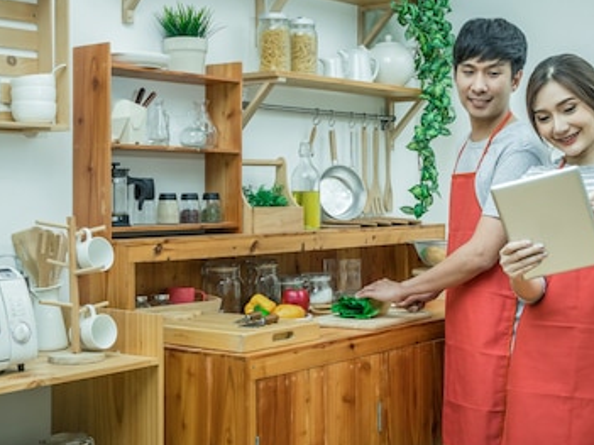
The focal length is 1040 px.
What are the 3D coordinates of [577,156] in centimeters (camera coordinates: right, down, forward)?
(66, -15, 244)

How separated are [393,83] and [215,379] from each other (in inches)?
63.7

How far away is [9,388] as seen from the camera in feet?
7.35

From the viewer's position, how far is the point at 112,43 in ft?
10.1

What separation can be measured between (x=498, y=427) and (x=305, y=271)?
109cm

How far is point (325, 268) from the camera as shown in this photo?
369 cm

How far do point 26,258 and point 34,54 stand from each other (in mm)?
562

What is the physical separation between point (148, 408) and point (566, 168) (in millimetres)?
1180

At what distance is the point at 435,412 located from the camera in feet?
10.5

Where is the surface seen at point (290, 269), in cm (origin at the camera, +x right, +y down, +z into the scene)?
(-2, 16, 358)

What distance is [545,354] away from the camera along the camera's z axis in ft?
8.05

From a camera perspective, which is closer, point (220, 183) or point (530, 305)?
point (530, 305)

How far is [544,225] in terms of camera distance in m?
2.26

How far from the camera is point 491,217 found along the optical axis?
2678 mm

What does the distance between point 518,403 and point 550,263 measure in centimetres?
41

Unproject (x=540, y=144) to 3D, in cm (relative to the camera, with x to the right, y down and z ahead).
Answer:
(65, -21, 278)

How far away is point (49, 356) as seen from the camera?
255cm

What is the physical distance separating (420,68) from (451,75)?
1.38 ft

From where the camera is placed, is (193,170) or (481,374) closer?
(481,374)

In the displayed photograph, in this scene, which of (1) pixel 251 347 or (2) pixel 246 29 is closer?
(1) pixel 251 347

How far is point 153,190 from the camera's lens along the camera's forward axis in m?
3.03
